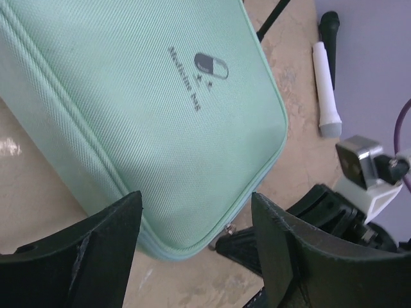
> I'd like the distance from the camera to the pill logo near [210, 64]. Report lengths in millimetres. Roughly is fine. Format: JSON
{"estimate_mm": 220}
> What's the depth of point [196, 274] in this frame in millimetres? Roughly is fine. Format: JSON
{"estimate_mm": 312}
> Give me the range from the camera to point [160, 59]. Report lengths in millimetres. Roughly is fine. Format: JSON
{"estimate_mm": 185}
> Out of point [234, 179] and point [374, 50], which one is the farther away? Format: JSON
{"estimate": "point [374, 50]"}
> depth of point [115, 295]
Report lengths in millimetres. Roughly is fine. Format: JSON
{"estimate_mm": 103}
